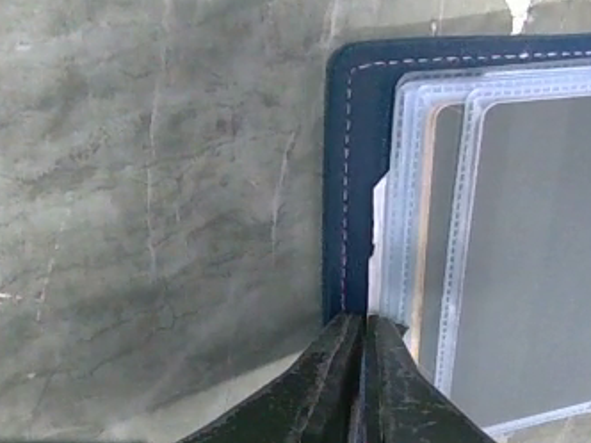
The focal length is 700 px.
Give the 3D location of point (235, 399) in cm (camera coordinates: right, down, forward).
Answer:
(-1.3, 3.8, 15.2)

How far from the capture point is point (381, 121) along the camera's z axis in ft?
0.423

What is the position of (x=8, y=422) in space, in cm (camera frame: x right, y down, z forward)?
(-5.2, 3.7, 13.4)

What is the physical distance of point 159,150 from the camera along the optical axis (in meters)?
0.121

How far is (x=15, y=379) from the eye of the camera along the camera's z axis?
130mm

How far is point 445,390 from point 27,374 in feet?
0.292

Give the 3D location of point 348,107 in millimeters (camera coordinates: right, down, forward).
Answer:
(10, -21, 127)

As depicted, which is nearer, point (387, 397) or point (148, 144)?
point (387, 397)

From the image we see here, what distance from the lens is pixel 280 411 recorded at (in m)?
0.090

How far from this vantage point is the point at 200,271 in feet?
0.440

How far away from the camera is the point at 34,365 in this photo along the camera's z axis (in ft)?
0.428

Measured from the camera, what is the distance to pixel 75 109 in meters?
0.113

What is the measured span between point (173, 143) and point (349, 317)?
0.047 m

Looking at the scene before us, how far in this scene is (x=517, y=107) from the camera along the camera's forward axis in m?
0.131

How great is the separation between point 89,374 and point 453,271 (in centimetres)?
7.4

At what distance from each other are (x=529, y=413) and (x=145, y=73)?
12.6 centimetres

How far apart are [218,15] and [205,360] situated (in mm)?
68

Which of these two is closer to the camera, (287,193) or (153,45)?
(153,45)

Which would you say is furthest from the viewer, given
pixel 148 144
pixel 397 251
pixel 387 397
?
pixel 397 251

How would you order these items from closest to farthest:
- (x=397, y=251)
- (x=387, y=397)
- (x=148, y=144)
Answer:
(x=387, y=397) < (x=148, y=144) < (x=397, y=251)

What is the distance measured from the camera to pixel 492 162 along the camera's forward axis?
13.5 cm

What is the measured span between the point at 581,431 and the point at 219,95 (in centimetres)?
16.6

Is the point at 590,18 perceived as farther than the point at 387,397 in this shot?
Yes
